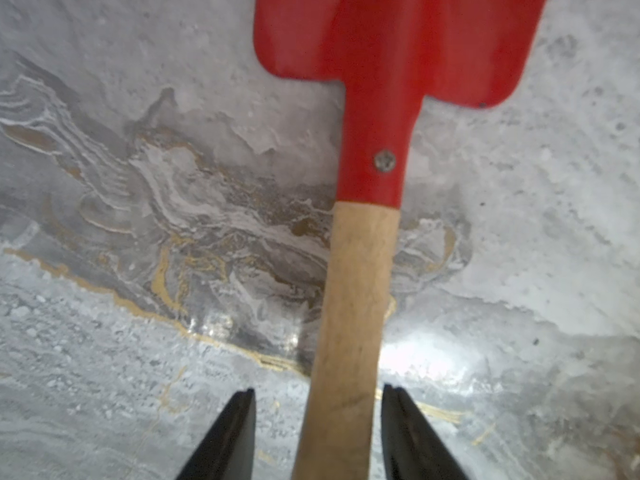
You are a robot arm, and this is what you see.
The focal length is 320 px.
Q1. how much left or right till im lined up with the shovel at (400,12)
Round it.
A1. Right by 2cm.

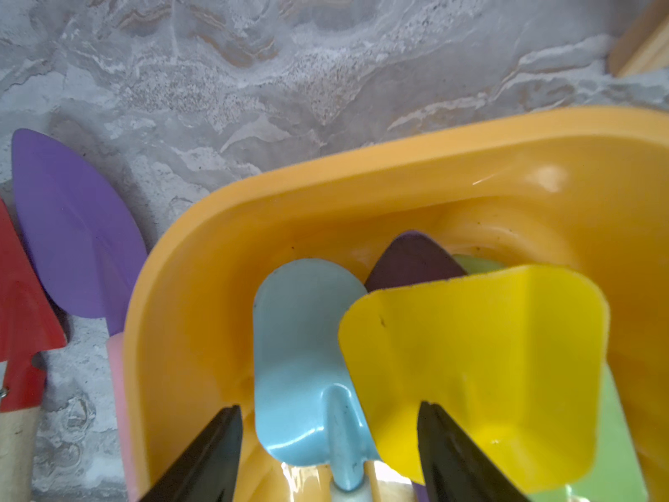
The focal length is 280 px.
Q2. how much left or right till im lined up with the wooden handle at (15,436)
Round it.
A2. Left by 18cm.

